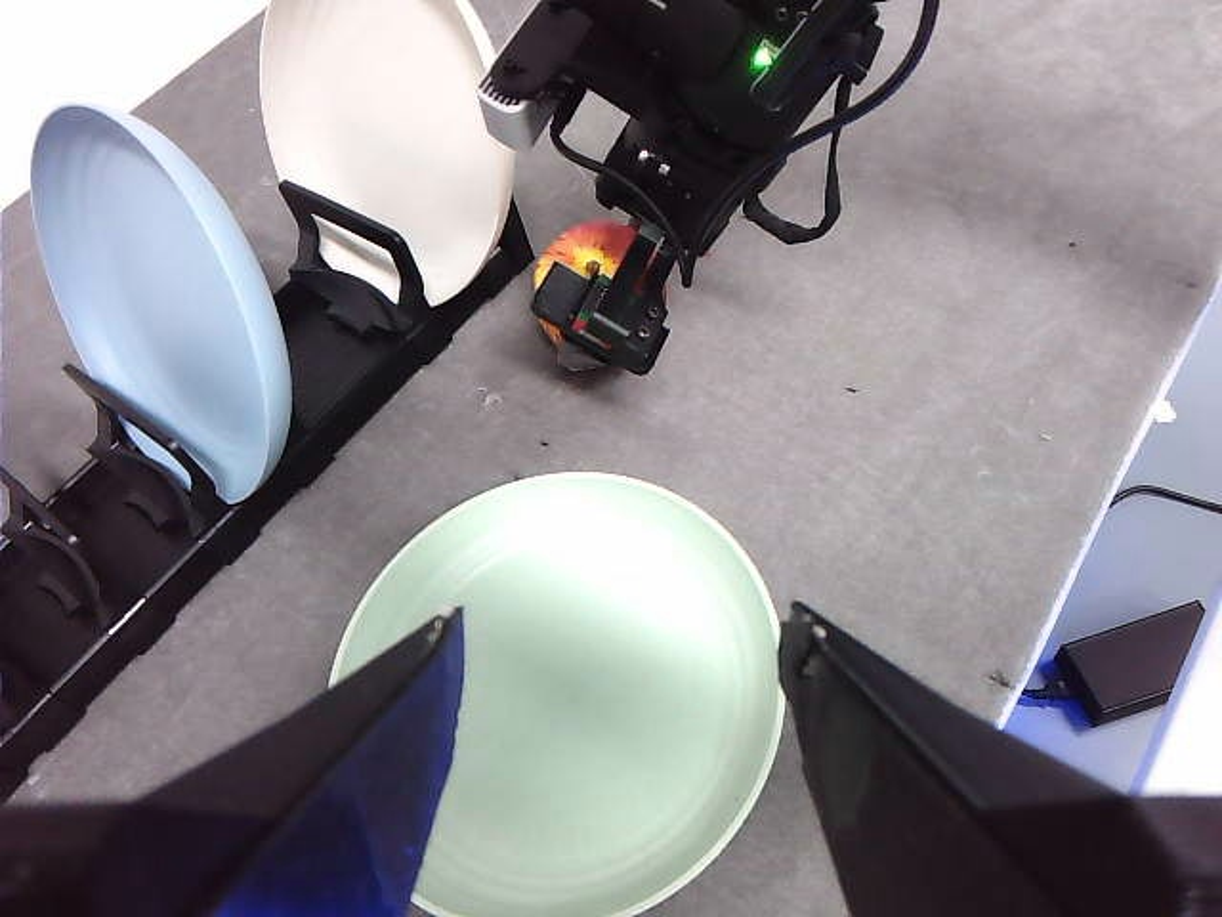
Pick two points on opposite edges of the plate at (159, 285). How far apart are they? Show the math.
True span ≈ 18.8 cm
Edges: (73, 105), (253, 489)
Apparent span = sqrt((253 - 73)^2 + (489 - 105)^2) = 424 px
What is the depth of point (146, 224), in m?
0.430
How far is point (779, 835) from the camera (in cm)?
34.4
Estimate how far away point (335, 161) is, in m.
0.517
